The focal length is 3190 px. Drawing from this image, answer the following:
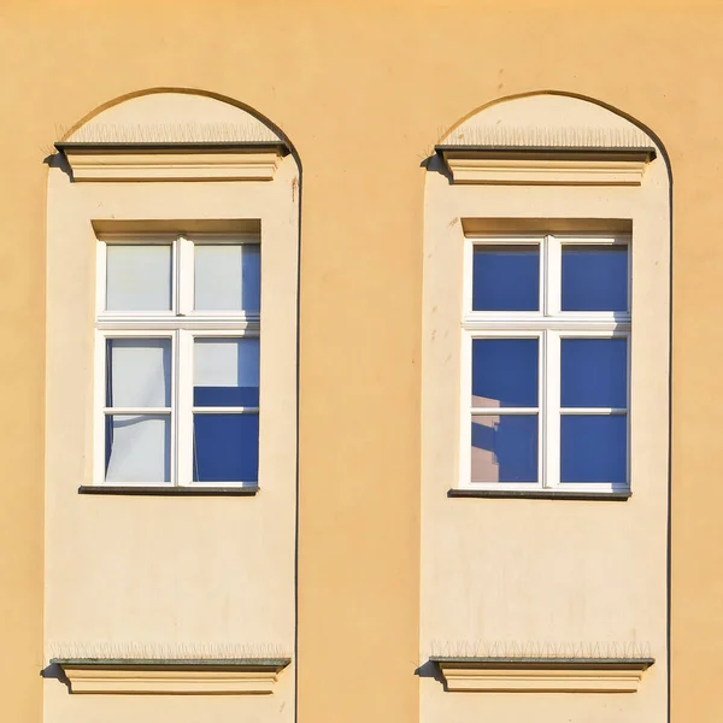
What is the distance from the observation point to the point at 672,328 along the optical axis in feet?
56.8

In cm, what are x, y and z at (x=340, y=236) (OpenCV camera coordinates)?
(-12, -69, 1764)

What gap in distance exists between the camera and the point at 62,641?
56.8 feet

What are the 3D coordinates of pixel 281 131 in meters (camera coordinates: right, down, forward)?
(-0.45, -1.28, 17.83)

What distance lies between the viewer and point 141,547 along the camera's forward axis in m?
17.3

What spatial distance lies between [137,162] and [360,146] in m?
1.26

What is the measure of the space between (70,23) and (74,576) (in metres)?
3.17

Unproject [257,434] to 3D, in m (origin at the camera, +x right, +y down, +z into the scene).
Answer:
(-0.58, 0.41, 17.89)

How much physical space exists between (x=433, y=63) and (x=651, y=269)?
168cm

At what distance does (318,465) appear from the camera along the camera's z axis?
1733 cm

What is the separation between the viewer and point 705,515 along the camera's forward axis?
17.1 m

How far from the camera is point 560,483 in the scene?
58.0 feet

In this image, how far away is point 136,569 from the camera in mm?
17302

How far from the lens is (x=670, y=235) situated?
17.5 m

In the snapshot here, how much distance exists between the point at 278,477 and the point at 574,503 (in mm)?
1623

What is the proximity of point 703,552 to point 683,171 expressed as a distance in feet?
7.02

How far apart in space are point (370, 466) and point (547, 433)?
3.47ft

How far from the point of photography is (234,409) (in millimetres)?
17921
